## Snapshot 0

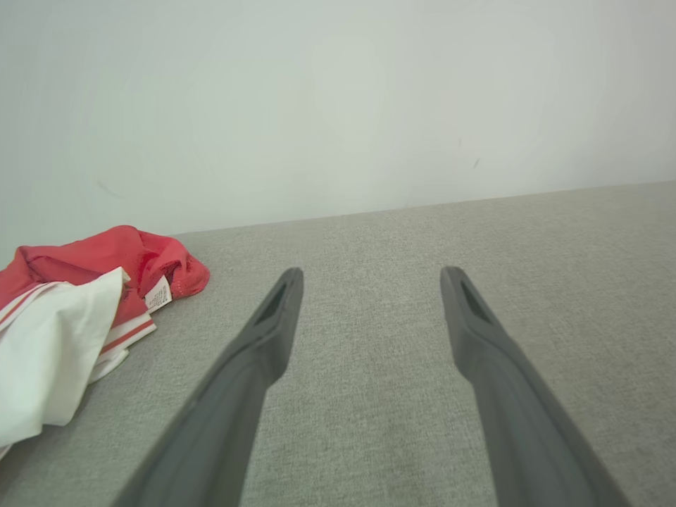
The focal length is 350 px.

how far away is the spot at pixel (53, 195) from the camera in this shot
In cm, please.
around 54.6 cm
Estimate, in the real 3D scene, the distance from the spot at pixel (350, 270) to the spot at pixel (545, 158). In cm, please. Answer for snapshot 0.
around 48.0 cm
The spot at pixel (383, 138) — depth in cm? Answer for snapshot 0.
around 53.8 cm
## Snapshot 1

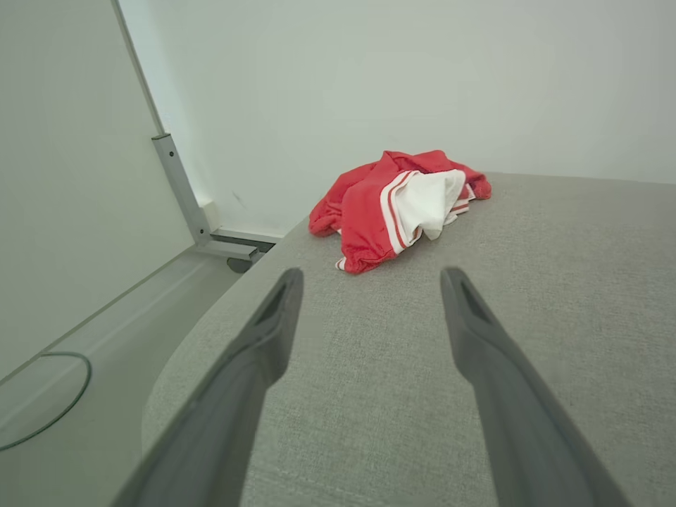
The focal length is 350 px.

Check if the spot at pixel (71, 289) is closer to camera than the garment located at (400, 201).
nope
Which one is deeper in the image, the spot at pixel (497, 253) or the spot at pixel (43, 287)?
the spot at pixel (43, 287)
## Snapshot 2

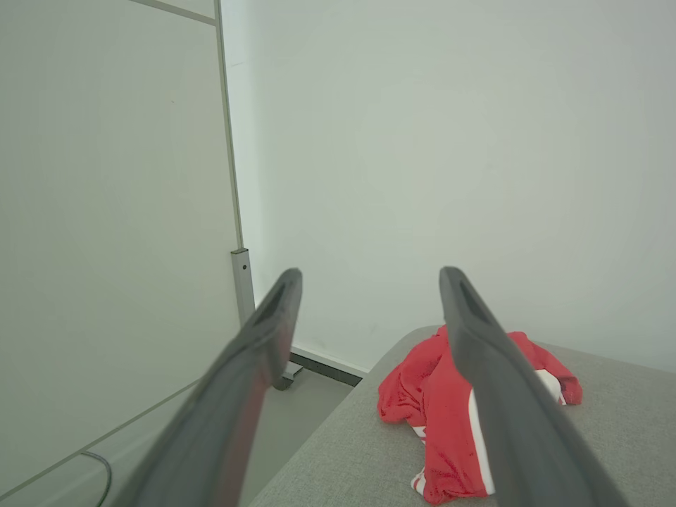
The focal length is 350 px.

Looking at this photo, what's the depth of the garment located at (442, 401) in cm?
around 33.2 cm
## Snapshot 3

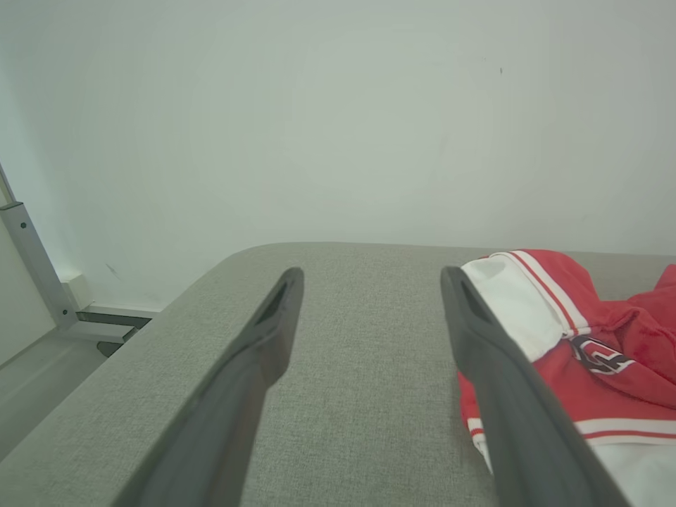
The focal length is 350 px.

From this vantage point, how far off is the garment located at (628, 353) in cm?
around 22.3 cm
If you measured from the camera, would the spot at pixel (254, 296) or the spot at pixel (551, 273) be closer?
the spot at pixel (551, 273)
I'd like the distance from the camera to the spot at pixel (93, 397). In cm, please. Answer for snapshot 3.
around 30.0 cm
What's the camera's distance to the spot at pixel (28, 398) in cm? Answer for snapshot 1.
around 74.0 cm
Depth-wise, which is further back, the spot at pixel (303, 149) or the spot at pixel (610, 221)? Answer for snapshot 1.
the spot at pixel (303, 149)
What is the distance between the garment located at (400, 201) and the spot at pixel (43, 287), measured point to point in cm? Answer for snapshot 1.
around 73.7 cm
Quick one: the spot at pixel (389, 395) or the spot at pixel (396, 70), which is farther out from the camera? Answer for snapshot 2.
the spot at pixel (396, 70)
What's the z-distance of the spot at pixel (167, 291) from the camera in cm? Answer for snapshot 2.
around 76.7 cm
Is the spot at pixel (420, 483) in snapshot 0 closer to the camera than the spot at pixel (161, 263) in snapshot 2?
yep
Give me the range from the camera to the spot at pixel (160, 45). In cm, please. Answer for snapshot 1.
around 85.2 cm
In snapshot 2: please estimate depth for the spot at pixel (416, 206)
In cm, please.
around 70.9 cm
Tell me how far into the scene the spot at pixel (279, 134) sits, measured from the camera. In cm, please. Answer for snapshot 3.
around 65.8 cm
